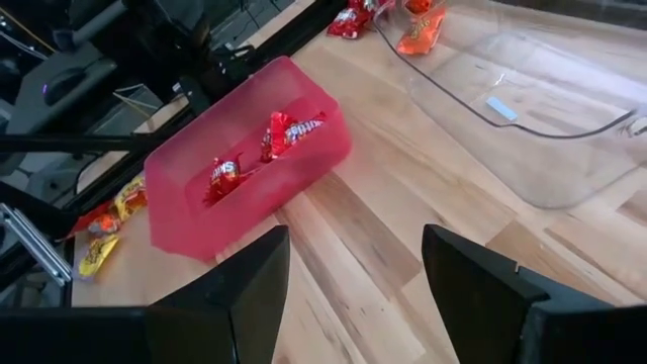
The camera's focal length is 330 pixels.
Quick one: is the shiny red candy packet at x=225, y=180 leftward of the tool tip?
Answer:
yep
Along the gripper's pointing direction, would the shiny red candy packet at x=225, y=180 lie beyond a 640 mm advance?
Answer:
nope
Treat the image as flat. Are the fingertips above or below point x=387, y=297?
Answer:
above
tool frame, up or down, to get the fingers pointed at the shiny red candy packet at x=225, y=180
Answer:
down
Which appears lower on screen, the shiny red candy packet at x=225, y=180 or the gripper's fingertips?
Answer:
the gripper's fingertips
